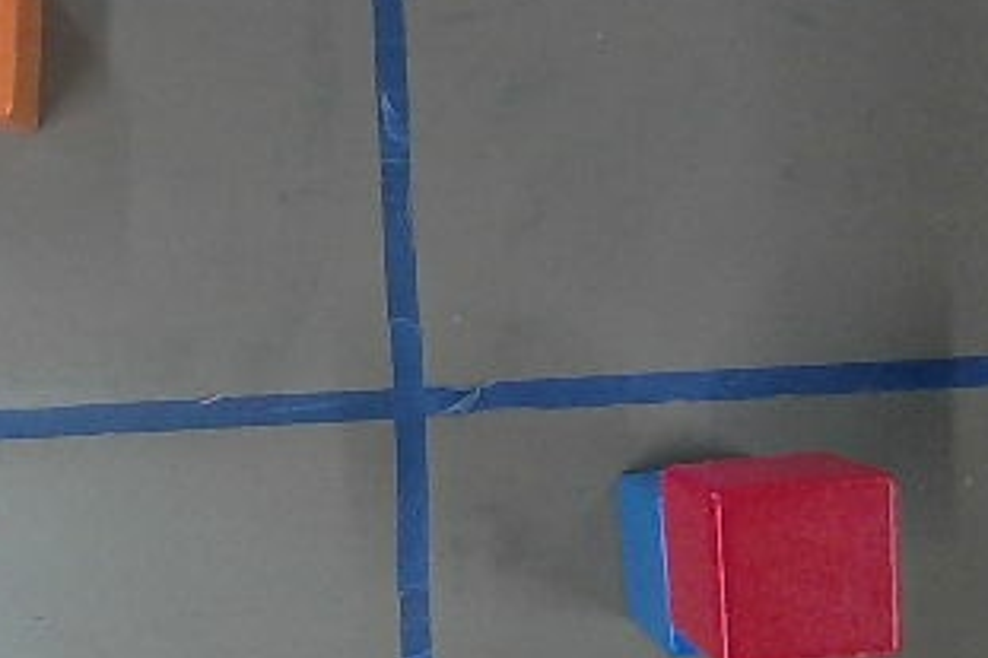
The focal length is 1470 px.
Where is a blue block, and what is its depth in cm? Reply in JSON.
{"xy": [643, 551], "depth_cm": 45.6}
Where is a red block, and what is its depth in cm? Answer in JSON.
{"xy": [786, 545], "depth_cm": 38.5}
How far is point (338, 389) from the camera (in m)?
0.476
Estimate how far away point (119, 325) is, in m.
0.473
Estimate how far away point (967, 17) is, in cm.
46.4
